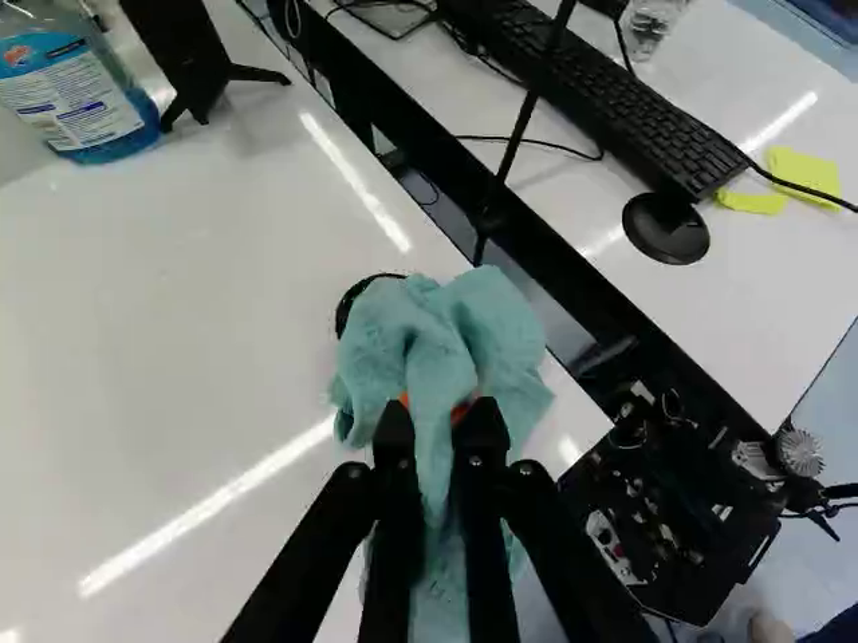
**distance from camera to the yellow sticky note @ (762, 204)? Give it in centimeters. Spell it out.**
thirty-four centimetres

